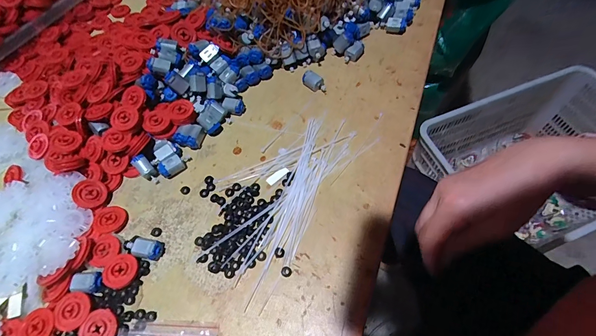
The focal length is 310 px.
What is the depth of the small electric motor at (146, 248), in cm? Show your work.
Edges: (123, 244), (164, 253)
Actual span ≈ 4.3 cm
Span in pixels = √((164 - 123)² + (253 - 244)²) = 42 px
Distance from the camera = focal length · actual span / span in pixels = 310 · 4.3 / 42 = 31.7 cm
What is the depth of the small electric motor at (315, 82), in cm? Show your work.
Edges: (303, 74), (325, 90)
Actual span ≈ 3.7 cm
Span in pixels = √((325 - 303)² + (90 - 74)²) = 27 px
Distance from the camera = focal length · actual span / span in pixels = 310 · 3.7 / 27 = 42.5 cm
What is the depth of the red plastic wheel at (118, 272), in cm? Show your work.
Edges: (102, 272), (138, 271)
Actual span ≈ 3.5 cm
Span in pixels = √((138 - 102)² + (272 - 271)²) = 36 px
Distance from the camera = focal length · actual span / span in pixels = 310 · 3.5 / 36 = 30.1 cm
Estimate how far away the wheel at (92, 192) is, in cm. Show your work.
Edges: (71, 193), (109, 193)
Actual span ≈ 4.2 cm
Span in pixels = 109 - 71 = 38 px
Distance from the camera = focal length · actual span / span in pixels = 310 · 4.2 / 38 = 34.3 cm
